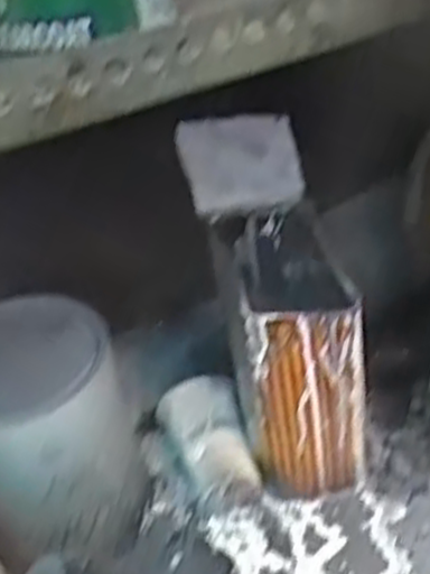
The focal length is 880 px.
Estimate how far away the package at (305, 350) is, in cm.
85.6
